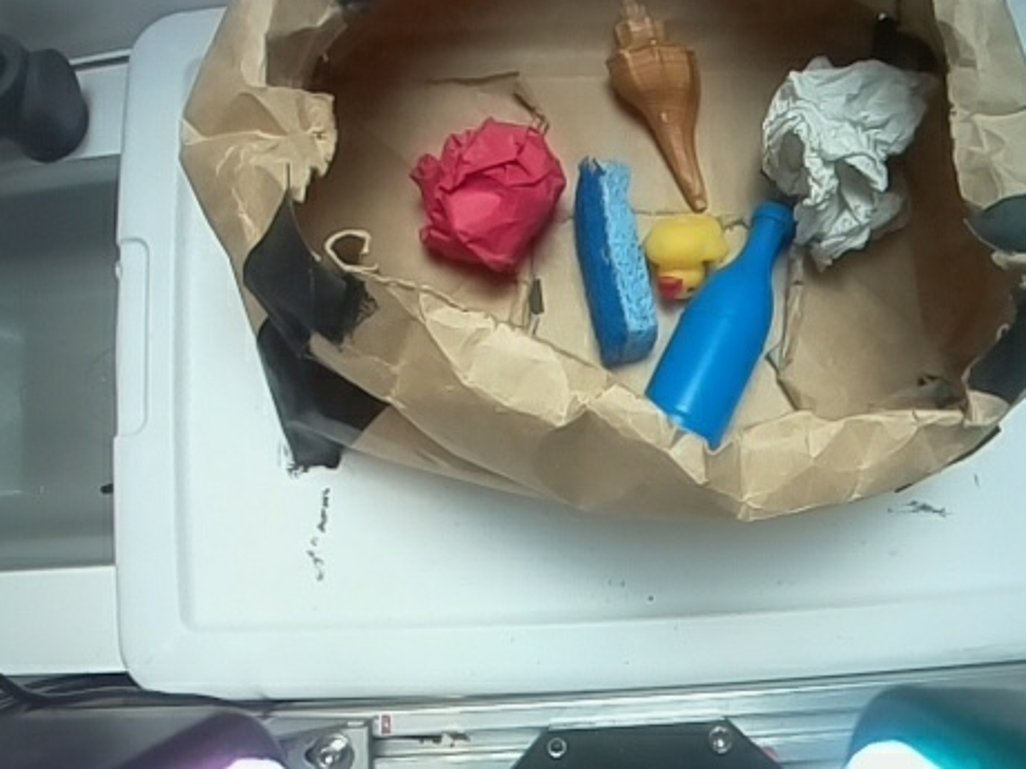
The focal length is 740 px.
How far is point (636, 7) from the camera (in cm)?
27.6
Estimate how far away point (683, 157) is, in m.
0.289
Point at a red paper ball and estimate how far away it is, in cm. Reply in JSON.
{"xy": [491, 192], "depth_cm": 25.3}
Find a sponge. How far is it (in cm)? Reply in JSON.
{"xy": [618, 259], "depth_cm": 26.9}
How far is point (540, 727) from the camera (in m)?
0.278
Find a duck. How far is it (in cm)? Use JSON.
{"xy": [681, 246], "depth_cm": 27.5}
